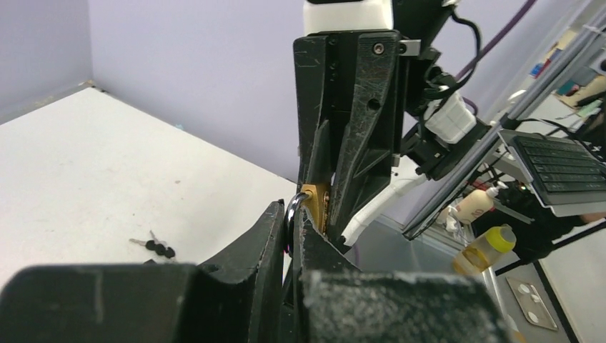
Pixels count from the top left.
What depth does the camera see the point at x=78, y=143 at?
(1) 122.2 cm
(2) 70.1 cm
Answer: (2) 70.1 cm
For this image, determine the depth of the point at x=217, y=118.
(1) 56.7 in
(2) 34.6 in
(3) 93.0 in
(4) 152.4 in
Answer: (2) 34.6 in
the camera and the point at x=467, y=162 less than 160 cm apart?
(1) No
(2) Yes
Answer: (2) Yes
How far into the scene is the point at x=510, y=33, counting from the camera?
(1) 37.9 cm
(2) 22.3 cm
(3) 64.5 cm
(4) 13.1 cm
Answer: (3) 64.5 cm
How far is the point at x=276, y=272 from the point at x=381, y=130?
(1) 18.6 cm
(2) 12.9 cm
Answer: (2) 12.9 cm
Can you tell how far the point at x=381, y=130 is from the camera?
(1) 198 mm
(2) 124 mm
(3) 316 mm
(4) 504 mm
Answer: (1) 198 mm
